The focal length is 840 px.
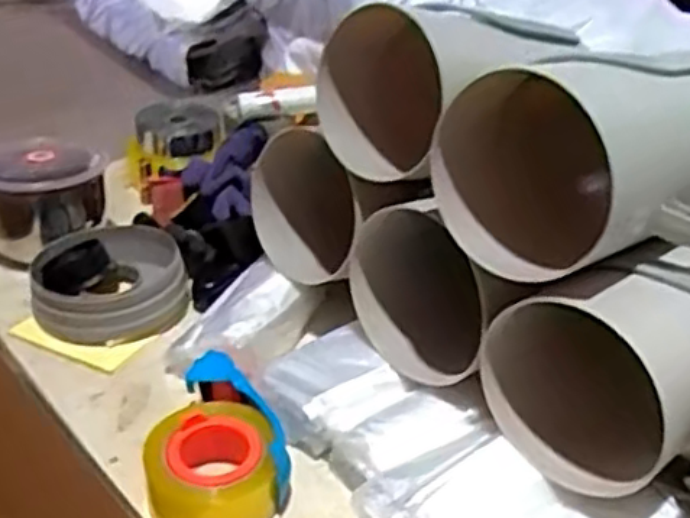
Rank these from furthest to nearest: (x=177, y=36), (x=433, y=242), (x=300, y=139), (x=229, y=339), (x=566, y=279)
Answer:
(x=177, y=36) > (x=300, y=139) > (x=229, y=339) > (x=433, y=242) > (x=566, y=279)

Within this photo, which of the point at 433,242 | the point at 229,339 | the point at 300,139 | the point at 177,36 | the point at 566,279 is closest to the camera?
the point at 566,279

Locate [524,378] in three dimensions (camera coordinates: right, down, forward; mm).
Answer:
(146, 97, 683)

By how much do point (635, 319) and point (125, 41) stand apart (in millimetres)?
2485

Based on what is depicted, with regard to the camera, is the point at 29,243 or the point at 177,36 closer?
the point at 29,243

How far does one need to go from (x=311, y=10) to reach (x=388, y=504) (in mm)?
976

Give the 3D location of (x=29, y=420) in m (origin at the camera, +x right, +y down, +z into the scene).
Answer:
(-0.380, 0.194, 1.030)

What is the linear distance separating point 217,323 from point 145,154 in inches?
14.91

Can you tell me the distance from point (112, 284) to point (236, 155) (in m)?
0.225

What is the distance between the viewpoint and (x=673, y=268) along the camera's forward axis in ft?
2.138

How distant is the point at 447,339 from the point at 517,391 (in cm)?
7.6

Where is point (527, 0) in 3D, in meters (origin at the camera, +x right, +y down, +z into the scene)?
(0.254, -0.360, 1.168)

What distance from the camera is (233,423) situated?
0.685 metres

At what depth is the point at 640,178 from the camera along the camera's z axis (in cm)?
60.0

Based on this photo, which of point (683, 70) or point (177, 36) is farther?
point (177, 36)

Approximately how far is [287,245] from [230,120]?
0.745ft

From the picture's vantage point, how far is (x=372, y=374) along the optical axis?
74.9 cm

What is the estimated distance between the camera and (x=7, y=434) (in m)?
1.033

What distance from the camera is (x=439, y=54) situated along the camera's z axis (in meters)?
0.766

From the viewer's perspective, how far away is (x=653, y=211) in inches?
23.81

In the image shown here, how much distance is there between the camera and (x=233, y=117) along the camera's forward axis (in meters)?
1.102

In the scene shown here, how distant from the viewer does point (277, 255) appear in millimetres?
943

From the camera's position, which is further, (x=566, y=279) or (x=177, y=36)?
(x=177, y=36)
